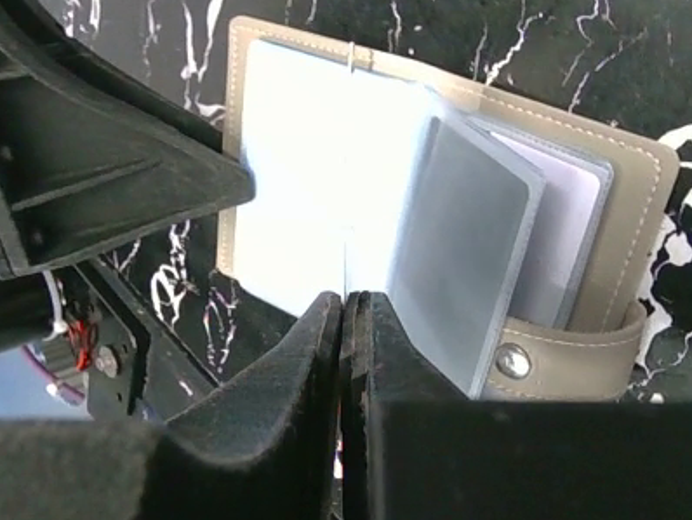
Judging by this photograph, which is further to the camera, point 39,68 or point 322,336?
point 39,68

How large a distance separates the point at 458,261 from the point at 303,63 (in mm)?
89

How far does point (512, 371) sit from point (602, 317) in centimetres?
2.8

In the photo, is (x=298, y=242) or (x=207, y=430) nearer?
(x=207, y=430)

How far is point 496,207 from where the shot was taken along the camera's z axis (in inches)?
7.36

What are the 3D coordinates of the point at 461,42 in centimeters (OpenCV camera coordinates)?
(3.4, -6.4, 19.8)

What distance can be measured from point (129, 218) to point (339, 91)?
87 mm

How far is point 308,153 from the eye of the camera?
23.8 centimetres

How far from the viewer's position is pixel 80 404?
0.487 metres

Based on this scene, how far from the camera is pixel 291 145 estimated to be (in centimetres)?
24.2

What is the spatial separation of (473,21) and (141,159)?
120 mm

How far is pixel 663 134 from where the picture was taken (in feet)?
0.536

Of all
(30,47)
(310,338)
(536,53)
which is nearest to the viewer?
(310,338)

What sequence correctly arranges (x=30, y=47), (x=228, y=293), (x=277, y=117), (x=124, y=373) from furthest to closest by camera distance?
(x=124, y=373) > (x=228, y=293) > (x=277, y=117) > (x=30, y=47)

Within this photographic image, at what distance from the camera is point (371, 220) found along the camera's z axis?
23.0 centimetres

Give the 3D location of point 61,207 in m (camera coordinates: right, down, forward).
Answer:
(-0.095, -0.018, 0.234)

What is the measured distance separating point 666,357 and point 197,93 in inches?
8.55

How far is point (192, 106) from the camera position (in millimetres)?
305

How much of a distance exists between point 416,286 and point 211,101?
0.136 meters

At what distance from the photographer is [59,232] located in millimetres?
236

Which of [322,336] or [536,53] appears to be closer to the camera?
[322,336]

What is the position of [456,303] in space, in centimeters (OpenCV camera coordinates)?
(3.2, 1.2, 19.7)

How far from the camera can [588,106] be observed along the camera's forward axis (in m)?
0.175
